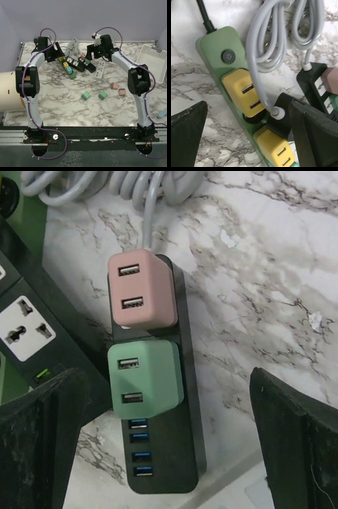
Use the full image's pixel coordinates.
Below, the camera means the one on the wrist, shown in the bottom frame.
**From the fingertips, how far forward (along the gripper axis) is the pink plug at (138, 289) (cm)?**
About 5.4 centimeters, forward only.

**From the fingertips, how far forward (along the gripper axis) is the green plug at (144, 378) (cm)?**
About 0.9 centimeters, forward only.

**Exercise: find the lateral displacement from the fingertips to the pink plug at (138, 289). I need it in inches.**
My estimate is 0.7 inches to the left.

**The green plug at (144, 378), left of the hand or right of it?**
That's left.

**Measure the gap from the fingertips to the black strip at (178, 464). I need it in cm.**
Roughly 8.7 centimeters.

